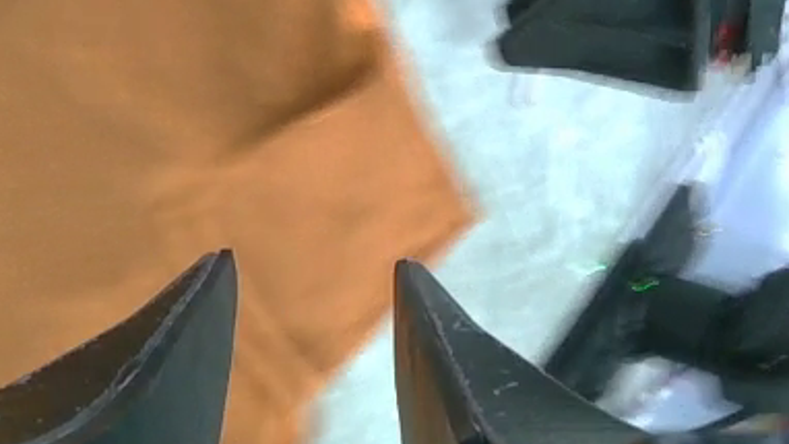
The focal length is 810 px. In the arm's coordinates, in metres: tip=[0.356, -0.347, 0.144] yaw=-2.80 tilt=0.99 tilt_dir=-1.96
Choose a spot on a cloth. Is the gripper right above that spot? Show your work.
Cloth: pixel (102, 60)
Spot straight below the gripper: (15, 172)
Offset right in the picture ~ 0.029 m
Offset up in the picture ~ 0.031 m
Picture right, in the arm's axes = (cos(yaw), sin(yaw)) = (cos(-2.80), sin(-2.80)) = (-0.942, -0.335)
Picture up, in the arm's axes = (-sin(yaw), cos(yaw)) = (0.335, -0.942)
Move = offset right * picture right + offset up * picture up = 0.029 * (-0.942, -0.335) + 0.031 * (0.335, -0.942) = (-0.017, -0.039) m
Target = tip + move = (0.356, -0.347) + (-0.017, -0.039) = (0.339, -0.386) m
Length of the move = sqrt((-0.017)**2 + (-0.039)**2) = 0.043 m
Lined up (within 0.02 m)? 0.043 >= 0.02, so no
